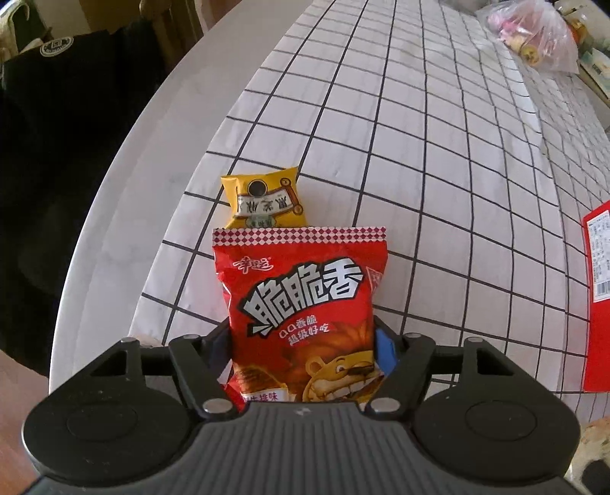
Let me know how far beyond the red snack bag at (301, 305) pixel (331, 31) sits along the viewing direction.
14.0 cm

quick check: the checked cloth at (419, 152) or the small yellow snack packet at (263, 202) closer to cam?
The small yellow snack packet

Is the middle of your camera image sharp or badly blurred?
Fairly sharp

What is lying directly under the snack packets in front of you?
A white cloth with black grid lines

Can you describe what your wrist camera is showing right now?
My black gripper is at a red snack bag with Chinese lettering and a cartoon face, on a white table with a grid-patterned cover, with a little yellow packet just beyond it and other items around the edges.

